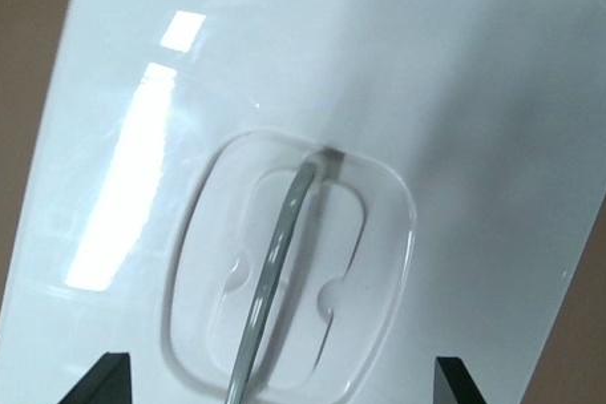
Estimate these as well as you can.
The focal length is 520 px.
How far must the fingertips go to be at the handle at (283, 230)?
7.7 centimeters
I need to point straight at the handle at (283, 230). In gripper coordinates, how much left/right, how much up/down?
left by 0.5 centimeters and up by 3.0 centimeters
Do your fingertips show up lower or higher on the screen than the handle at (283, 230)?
lower
